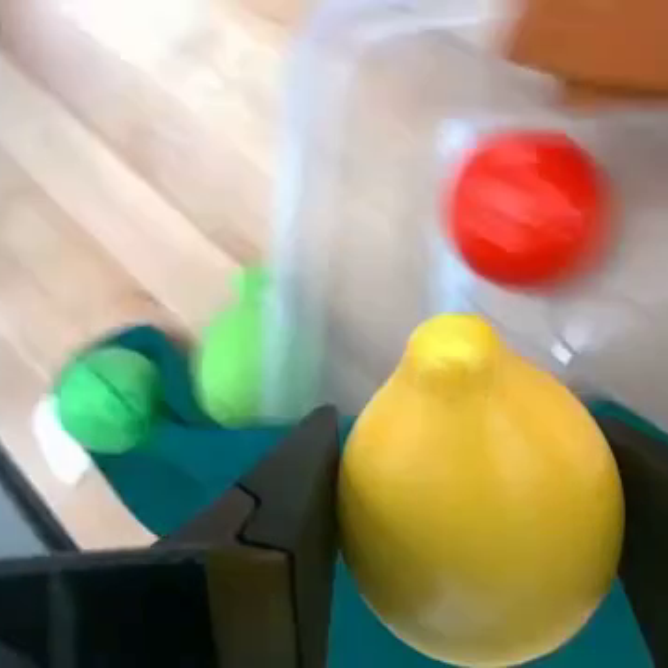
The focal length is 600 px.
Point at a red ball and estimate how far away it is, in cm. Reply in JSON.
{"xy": [526, 203], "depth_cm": 19.1}
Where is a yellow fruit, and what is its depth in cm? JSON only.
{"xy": [481, 492], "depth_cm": 7.6}
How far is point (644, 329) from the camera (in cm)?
21.9
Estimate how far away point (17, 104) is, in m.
0.370
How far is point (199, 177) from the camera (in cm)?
30.7
